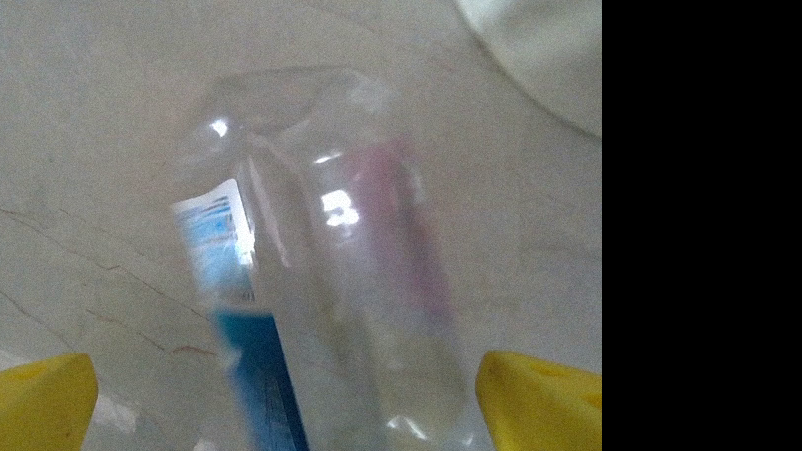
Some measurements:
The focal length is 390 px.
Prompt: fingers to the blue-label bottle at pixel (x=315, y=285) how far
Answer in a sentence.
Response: The gap is 4.7 cm.

